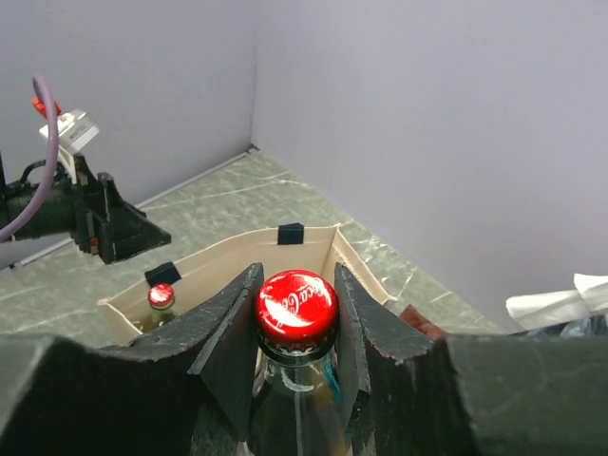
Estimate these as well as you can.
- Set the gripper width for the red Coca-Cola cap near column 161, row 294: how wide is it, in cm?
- 2.6 centimetres
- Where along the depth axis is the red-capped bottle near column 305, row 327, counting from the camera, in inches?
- 3.3 inches
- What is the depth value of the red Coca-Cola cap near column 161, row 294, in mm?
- 410 millimetres
